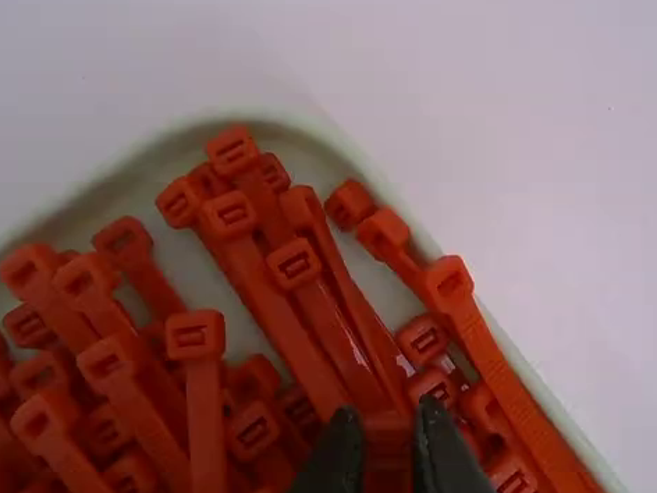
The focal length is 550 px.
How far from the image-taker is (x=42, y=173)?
0.417 feet

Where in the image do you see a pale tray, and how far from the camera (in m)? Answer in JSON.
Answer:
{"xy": [110, 191], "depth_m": 0.114}

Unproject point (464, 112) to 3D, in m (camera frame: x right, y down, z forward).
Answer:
(0.032, -0.032, 0.126)

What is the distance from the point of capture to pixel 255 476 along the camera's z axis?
0.334 ft

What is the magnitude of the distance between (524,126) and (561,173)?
0.014 m

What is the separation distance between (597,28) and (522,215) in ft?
0.172

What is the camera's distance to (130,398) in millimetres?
100

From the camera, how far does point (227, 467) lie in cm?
10.0

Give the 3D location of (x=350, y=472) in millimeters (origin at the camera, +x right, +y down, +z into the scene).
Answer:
(3, 29, 71)

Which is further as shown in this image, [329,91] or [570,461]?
[329,91]

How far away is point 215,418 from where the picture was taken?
9.9 cm

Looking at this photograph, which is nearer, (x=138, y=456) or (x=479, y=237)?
(x=138, y=456)

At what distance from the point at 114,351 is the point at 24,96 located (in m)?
0.068

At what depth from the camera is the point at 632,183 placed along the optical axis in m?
0.123

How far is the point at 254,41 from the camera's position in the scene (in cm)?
13.0

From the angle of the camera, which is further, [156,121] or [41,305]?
[156,121]

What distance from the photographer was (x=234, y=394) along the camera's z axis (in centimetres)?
10.6
